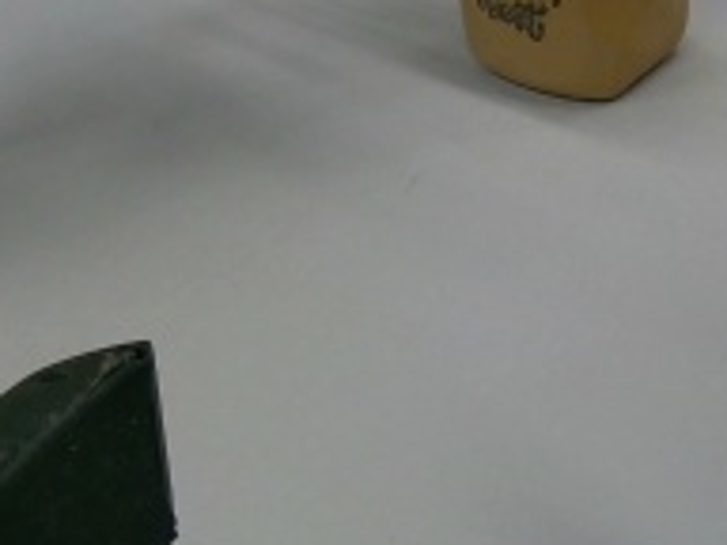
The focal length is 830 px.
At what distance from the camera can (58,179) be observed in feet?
1.106

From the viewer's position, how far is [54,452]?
7.3cm

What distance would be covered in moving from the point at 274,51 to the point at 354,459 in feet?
0.779

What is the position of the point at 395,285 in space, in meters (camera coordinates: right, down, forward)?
(0.010, 0.004, 0.242)

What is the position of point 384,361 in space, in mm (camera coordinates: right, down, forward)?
(6, 24, 221)

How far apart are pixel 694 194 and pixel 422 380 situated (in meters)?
0.104

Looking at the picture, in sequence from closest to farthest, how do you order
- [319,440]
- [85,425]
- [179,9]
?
[85,425], [319,440], [179,9]

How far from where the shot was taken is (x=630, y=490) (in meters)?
0.171

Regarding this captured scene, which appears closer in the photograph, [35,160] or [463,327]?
[463,327]

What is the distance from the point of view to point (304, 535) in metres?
0.186

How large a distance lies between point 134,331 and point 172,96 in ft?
0.486

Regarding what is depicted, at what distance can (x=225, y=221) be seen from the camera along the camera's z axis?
0.288 metres

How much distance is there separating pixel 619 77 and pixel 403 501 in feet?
0.578

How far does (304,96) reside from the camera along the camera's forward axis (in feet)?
1.130

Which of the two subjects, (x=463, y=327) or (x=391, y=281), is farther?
(x=391, y=281)

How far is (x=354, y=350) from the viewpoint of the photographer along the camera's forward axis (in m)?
0.227

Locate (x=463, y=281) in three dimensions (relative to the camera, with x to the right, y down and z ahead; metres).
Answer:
(0.029, 0.003, 0.236)

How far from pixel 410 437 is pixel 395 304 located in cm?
4.8

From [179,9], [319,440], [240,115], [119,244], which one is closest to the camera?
[319,440]

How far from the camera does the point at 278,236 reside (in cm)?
27.5

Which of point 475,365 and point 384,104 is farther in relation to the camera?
point 384,104

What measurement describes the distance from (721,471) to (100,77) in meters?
0.332

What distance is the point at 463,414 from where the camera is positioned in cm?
19.9
